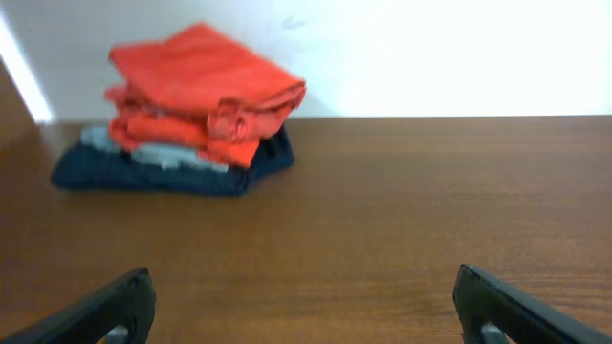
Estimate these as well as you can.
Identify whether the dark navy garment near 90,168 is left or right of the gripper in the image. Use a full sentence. The side of the gripper that the dark navy garment near 90,168 is on is the left.
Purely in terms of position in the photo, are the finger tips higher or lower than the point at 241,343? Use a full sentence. The finger tips are higher in the photo.
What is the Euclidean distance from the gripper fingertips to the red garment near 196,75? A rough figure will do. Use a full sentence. The red garment near 196,75 lies roughly 360 millimetres from the fingertips.
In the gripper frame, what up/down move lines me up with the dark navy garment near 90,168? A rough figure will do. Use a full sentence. The gripper's vertical error to the dark navy garment near 90,168, expressed in its own frame, is 99 millimetres down.
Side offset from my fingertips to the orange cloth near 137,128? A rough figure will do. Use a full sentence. The lateral move that lines the hand up with the orange cloth near 137,128 is 200 millimetres to the left.
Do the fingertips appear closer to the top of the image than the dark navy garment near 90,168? No.
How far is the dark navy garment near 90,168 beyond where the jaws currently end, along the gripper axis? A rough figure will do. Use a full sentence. The approach depth from the fingertips to the dark navy garment near 90,168 is about 289 millimetres.
